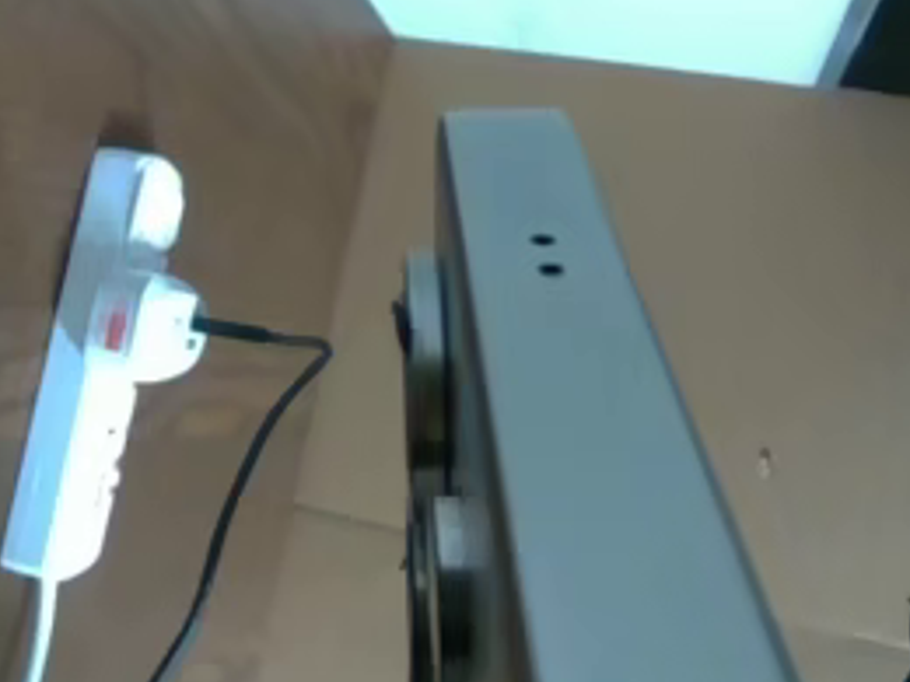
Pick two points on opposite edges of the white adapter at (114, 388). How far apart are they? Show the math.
True size: about 21.0 cm
Opposite edges: (72, 573), (167, 161)
Size in pixels = sqrt((167 - 72)^2 + (573 - 161)^2) = 423 px
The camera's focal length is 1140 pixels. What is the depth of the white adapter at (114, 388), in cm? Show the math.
Distance from the camera = focal length * true size / size in pixels = 1140 * 21.0 / 423 = 56.6 cm
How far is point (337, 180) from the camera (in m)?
0.935
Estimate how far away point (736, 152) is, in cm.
90.5
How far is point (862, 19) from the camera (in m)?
0.781
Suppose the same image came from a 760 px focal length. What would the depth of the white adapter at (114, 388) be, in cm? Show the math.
Distance from the camera = focal length * true size / size in pixels = 760 * 21.0 / 423 = 37.7 cm
